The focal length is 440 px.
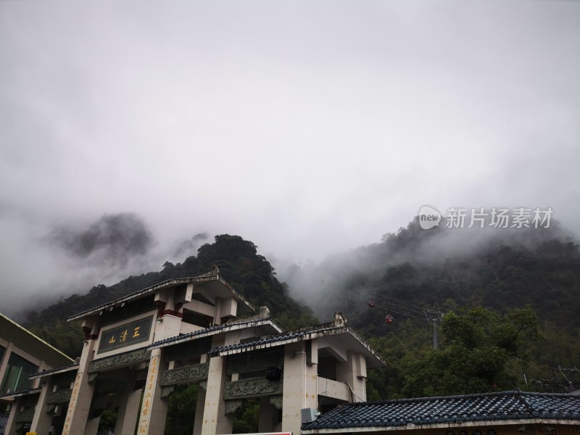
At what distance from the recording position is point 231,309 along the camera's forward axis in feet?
66.9

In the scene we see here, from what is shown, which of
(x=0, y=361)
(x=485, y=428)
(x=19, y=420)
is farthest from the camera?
(x=0, y=361)

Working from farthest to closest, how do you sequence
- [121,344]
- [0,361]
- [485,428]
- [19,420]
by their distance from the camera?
1. [0,361]
2. [19,420]
3. [121,344]
4. [485,428]

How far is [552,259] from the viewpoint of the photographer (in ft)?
262

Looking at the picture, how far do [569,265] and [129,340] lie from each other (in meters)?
82.2

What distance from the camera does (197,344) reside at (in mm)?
16500

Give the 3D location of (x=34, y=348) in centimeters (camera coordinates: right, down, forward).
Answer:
(-1794, 919, 3097)

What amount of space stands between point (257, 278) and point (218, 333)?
165 feet

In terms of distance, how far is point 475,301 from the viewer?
75.4 metres

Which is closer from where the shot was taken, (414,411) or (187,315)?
(414,411)

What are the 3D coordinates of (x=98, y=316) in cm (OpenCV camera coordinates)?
(-977, 504, 2248)

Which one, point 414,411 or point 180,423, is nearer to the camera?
point 414,411

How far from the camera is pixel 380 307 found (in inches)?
3012

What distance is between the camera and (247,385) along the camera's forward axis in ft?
46.9

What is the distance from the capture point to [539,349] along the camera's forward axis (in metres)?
47.4

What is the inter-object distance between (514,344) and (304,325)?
3567cm

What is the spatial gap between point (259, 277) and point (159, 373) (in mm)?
48836

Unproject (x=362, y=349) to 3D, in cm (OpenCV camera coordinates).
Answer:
(257, 467, 1559)

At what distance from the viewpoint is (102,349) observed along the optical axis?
21.3 meters

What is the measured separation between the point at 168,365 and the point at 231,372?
149 inches

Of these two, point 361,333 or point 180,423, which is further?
point 361,333

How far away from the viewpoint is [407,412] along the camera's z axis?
11312 mm

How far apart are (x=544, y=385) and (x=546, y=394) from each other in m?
24.3
